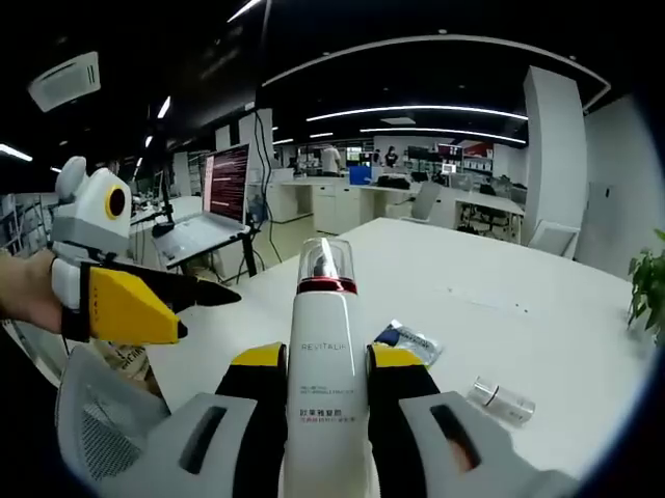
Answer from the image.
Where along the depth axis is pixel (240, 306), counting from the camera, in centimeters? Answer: ~48 centimeters
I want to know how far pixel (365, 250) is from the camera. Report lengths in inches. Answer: ~30 inches
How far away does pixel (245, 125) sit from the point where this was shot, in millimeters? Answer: ~3948 millimeters
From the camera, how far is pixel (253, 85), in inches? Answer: ~14 inches
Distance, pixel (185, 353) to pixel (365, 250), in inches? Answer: ~25 inches
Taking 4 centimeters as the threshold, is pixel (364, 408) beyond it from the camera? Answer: yep
